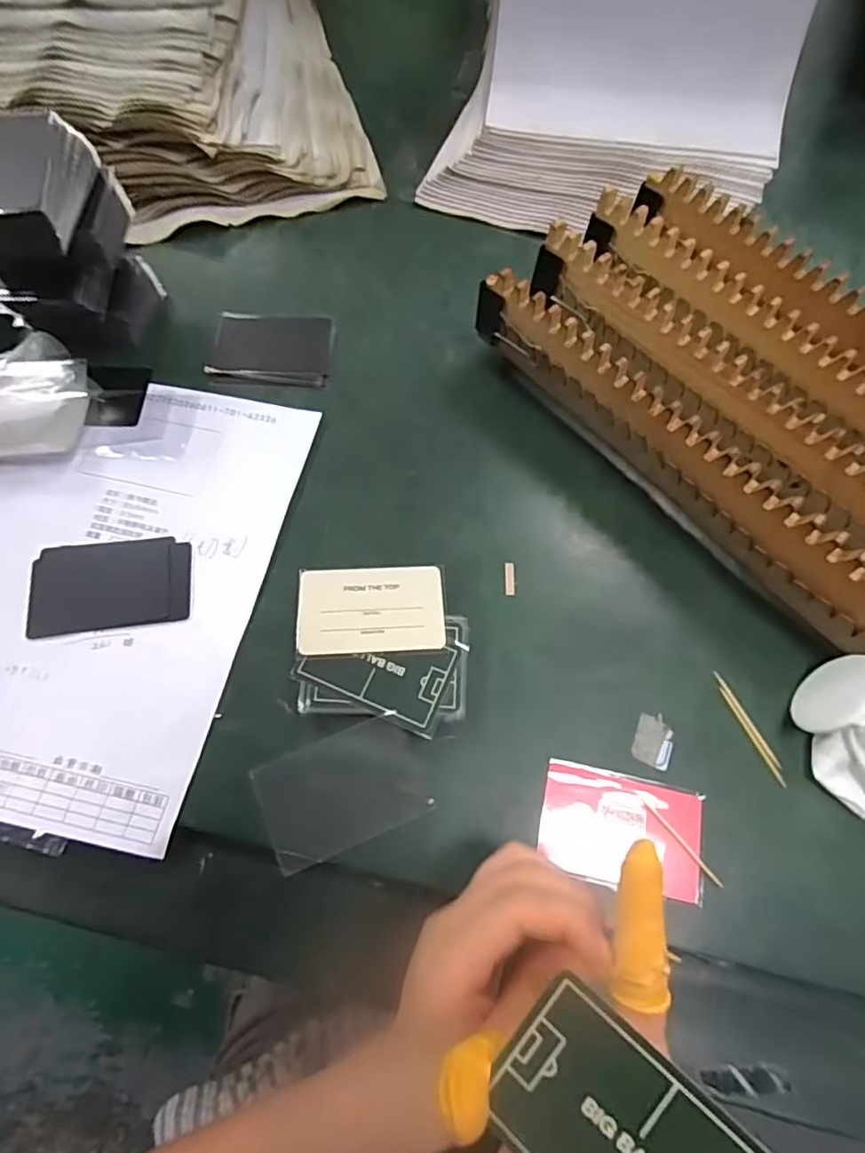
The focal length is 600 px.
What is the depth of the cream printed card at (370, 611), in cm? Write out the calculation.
Edges: (296, 614), (444, 608)
Physical span ≈ 8.8 cm
Span in the image = √((444 − 296)² + (614 − 608)²) = 148 px
Depth = focal length × physical span ÷ span in the image = 600 × 8.8 ÷ 148 = 35.7 cm
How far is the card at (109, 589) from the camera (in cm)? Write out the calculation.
Edges: (29, 595), (191, 579)
Physical span ≈ 10.2 cm
Span in the image = √((191 − 29)² + (595 − 579)²) = 163 px
Depth = focal length × physical span ÷ span in the image = 600 × 10.2 ÷ 163 = 37.5 cm
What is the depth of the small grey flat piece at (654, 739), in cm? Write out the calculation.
Edges: (655, 714), (655, 770)
Physical span ≈ 3.2 cm
Span in the image = 770 − 714 = 56 px
Depth = focal length × physical span ÷ span in the image = 600 × 3.2 ÷ 56 = 34.3 cm
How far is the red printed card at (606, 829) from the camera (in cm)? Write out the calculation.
Edges: (539, 815), (702, 848)
Physical span ≈ 9.0 cm
Span in the image = √((702 − 539)² + (848 − 815)²) = 166 px
Depth = focal length × physical span ÷ span in the image = 600 × 9.0 ÷ 166 = 32.5 cm
